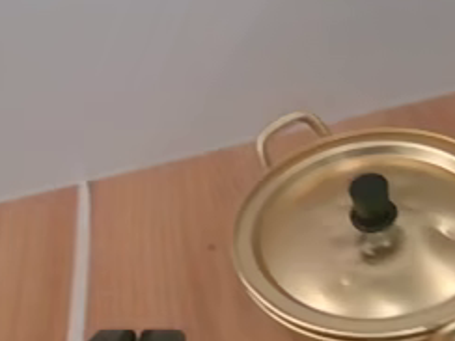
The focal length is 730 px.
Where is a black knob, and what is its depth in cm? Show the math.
Pixel: (375, 213)
Opposite edges: (372, 174), (372, 231)
Apparent size = 231 - 174 = 57 px
Actual size ≈ 3.3 cm
Depth = focal length · actual size / apparent size = 730 · 3.3 / 57 = 42.3 cm
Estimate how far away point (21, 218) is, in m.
0.62
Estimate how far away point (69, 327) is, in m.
0.52
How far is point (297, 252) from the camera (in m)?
0.42
